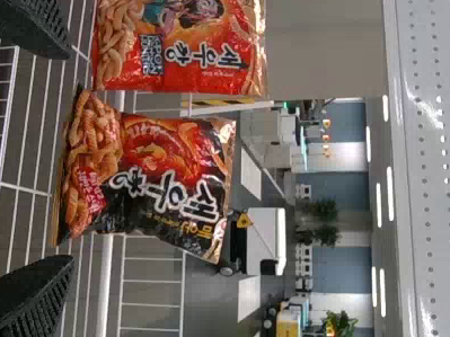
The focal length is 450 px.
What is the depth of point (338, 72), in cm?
197.5
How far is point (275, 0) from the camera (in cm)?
168.4
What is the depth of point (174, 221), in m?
0.486
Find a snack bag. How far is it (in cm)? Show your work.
Pixel: (170, 34)
Opposite edges: (95, 27), (263, 34)
Apparent size = sqrt((263 - 95)**2 + (34 - 27)**2) = 168 px
True size ~ 20.0 cm
Distance = focal length * true size / apparent size = 450 * 20.0 / 168 = 53.6 cm
